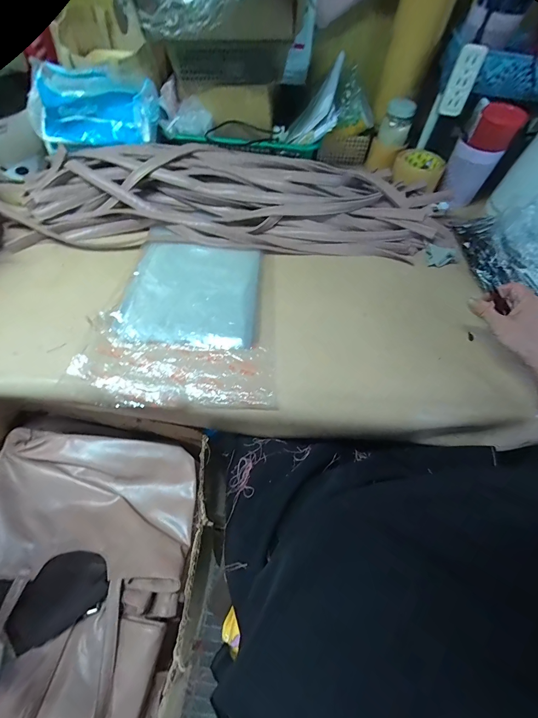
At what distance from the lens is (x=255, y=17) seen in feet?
1.755

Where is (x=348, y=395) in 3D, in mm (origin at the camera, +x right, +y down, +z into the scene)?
(117, 53, 451)

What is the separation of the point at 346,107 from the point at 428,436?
667mm

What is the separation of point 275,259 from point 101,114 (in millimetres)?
434

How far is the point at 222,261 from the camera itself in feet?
1.836

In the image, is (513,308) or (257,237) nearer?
(513,308)

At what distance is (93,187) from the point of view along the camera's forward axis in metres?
0.573

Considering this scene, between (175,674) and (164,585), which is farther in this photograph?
(164,585)

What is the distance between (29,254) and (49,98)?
10.64 inches

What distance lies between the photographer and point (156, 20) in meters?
0.446

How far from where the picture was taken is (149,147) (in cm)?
59.9

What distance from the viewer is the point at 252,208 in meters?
0.596

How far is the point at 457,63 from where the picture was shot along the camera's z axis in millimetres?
563

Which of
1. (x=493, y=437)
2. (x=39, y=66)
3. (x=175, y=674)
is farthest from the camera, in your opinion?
(x=39, y=66)

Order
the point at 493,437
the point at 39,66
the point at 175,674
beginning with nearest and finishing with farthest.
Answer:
the point at 175,674
the point at 493,437
the point at 39,66

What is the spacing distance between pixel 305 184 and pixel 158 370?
0.445m

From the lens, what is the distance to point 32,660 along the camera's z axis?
18.92 inches

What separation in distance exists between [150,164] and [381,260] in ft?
1.519

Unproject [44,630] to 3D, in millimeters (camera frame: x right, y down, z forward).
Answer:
(-357, 430, 488)

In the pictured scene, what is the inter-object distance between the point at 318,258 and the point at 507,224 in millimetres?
321

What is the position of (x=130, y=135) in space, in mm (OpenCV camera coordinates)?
(-275, -442, 609)

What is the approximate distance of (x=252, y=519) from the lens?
16.30 inches

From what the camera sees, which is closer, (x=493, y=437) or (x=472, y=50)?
(x=493, y=437)
